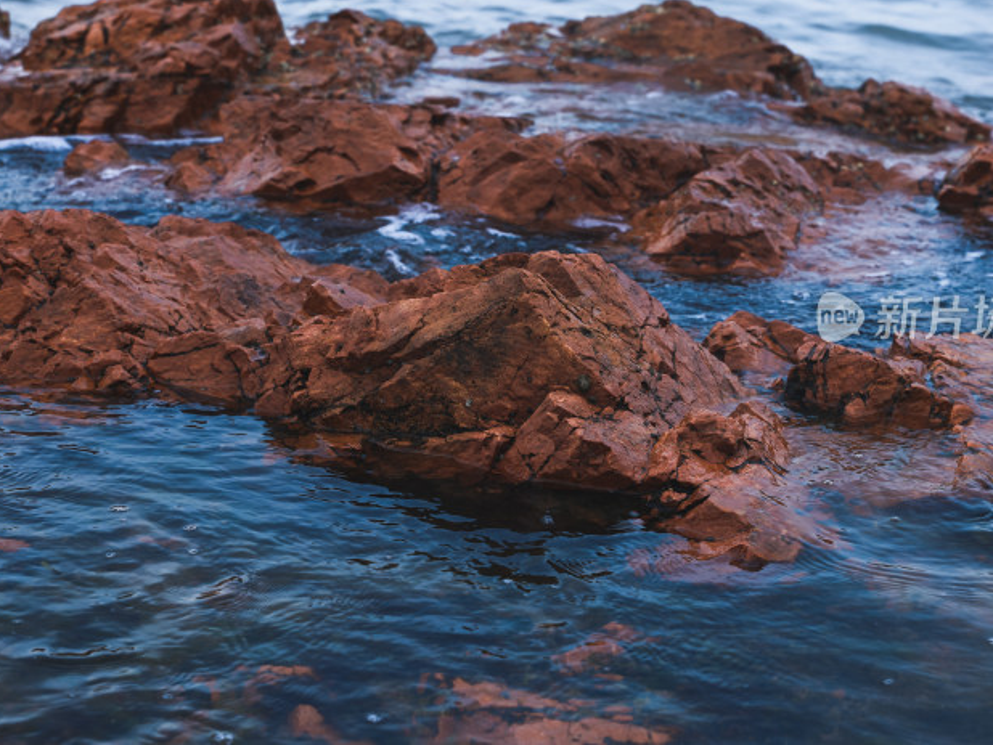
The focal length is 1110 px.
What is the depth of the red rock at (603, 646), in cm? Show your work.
Opposite edges: (562, 670), (632, 627)
Real size ≈ 30.2 cm
Size in the image = sqrt((632 - 562)^2 + (670 - 627)^2) = 82 px
Distance from the camera = focal length * real size / size in the image = 1110 * 30.2 / 82 = 408.8 cm
